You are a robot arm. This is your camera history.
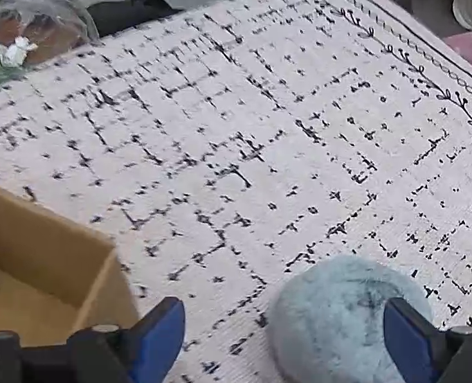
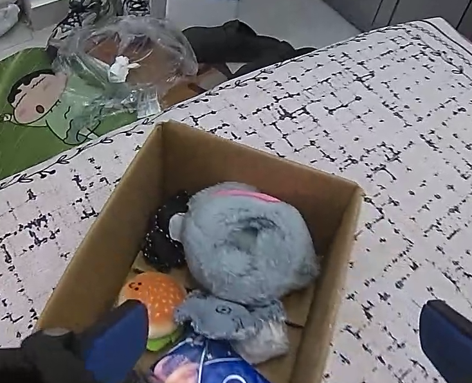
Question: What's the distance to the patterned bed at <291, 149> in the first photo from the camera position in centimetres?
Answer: around 34.3 centimetres

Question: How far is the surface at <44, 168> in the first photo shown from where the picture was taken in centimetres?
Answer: around 30.1 centimetres

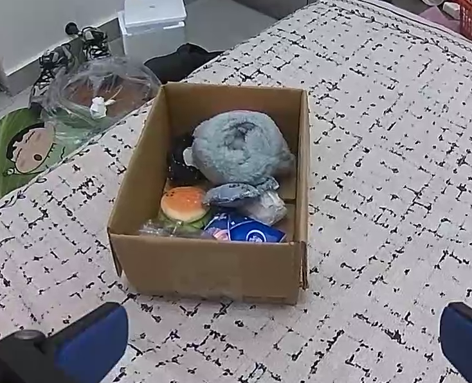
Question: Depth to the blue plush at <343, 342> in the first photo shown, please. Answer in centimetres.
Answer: around 21.2 centimetres

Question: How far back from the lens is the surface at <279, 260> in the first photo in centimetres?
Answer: around 29.7 centimetres

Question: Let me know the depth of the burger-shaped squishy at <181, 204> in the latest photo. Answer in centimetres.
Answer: around 44.7 centimetres

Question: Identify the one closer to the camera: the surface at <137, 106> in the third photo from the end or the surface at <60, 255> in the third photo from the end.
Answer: the surface at <60, 255> in the third photo from the end

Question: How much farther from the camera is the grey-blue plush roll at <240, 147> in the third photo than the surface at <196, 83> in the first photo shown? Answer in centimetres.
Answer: 9.5 centimetres

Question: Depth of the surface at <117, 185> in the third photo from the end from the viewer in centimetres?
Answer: around 30.6 centimetres

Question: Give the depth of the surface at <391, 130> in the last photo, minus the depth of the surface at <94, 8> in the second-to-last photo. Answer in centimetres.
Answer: -56.7 centimetres

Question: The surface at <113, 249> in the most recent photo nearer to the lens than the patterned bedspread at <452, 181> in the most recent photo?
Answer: yes

